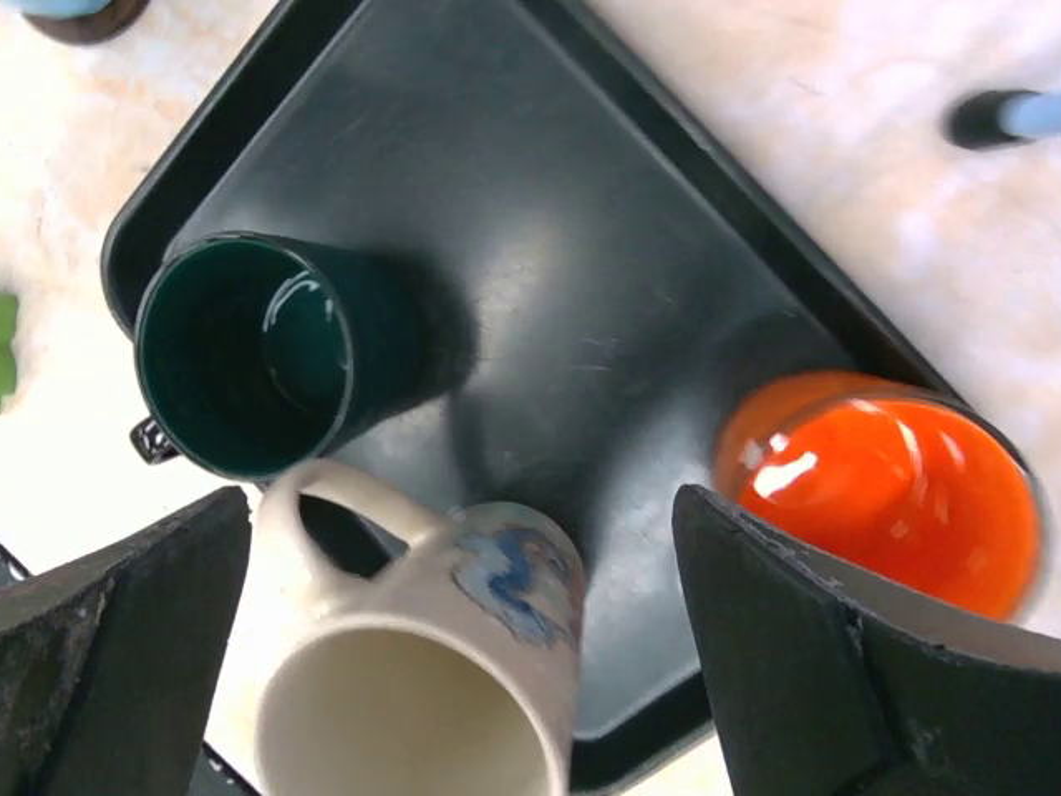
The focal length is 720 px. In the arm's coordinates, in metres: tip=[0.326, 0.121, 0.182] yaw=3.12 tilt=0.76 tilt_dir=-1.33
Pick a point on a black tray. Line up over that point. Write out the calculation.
Black tray: pixel (451, 136)
Where the gripper would land: (559, 397)
Error right in the image ~ -0.048 m
Error up in the image ~ 0.111 m
Image right, in the arm's axes = (cos(yaw), sin(yaw)) = (cos(3.12), sin(3.12)) = (-1.000, 0.022)
Image up, in the arm's axes = (-sin(yaw), cos(yaw)) = (-0.022, -1.000)
Move = error right * image right + error up * image up = -0.048 * (-1.000, 0.022) + 0.111 * (-0.022, -1.000) = (0.046, -0.112) m
New position = tip + move = (0.326, 0.121) + (0.046, -0.112) = (0.372, 0.009) m
Distance to move = sqrt(0.046**2 + (-0.112)**2) = 0.121 m
Lined up before the move (within 0.02 m)? 0.121 >= 0.02, so no
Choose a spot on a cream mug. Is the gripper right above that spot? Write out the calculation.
Cream mug: pixel (418, 692)
Where the gripper would land: (559, 397)
Error right in the image ~ -0.033 m
Error up in the image ~ -0.089 m
Image right, in the arm's axes = (cos(yaw), sin(yaw)) = (cos(3.12), sin(3.12)) = (-1.000, 0.022)
Image up, in the arm's axes = (-sin(yaw), cos(yaw)) = (-0.022, -1.000)
Move = error right * image right + error up * image up = -0.033 * (-1.000, 0.022) + (-0.089) * (-0.022, -1.000) = (0.035, 0.088) m
New position = tip + move = (0.326, 0.121) + (0.035, 0.088) = (0.361, 0.209) m
Distance to move = sqrt(0.035**2 + 0.088**2) = 0.095 m
Lined up (within 0.02 m)? 0.095 >= 0.02, so no
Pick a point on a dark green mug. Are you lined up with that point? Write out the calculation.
Dark green mug: pixel (276, 344)
Where the gripper would land: (559, 397)
Error right in the image ~ -0.131 m
Error up in the image ~ 0.021 m
Image right, in the arm's axes = (cos(yaw), sin(yaw)) = (cos(3.12), sin(3.12)) = (-1.000, 0.022)
Image up, in the arm's axes = (-sin(yaw), cos(yaw)) = (-0.022, -1.000)
Move = error right * image right + error up * image up = -0.131 * (-1.000, 0.022) + 0.021 * (-0.022, -1.000) = (0.131, -0.024) m
New position = tip + move = (0.326, 0.121) + (0.131, -0.024) = (0.457, 0.097) m
Distance to move = sqrt(0.131**2 + (-0.024)**2) = 0.133 m
Lined up (within 0.02 m)? 0.133 >= 0.02, so no
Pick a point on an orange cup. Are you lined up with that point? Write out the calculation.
Orange cup: pixel (857, 456)
Where the gripper would land: (559, 397)
Error right in the image ~ 0.119 m
Error up in the image ~ -0.017 m
Image right, in the arm's axes = (cos(yaw), sin(yaw)) = (cos(3.12), sin(3.12)) = (-1.000, 0.022)
Image up, in the arm's axes = (-sin(yaw), cos(yaw)) = (-0.022, -1.000)
Move = error right * image right + error up * image up = 0.119 * (-1.000, 0.022) + (-0.017) * (-0.022, -1.000) = (-0.119, 0.020) m
New position = tip + move = (0.326, 0.121) + (-0.119, 0.020) = (0.207, 0.141) m
Distance to move = sqrt((-0.119)**2 + 0.020**2) = 0.121 m
Lined up (within 0.02 m)? 0.121 >= 0.02, so no
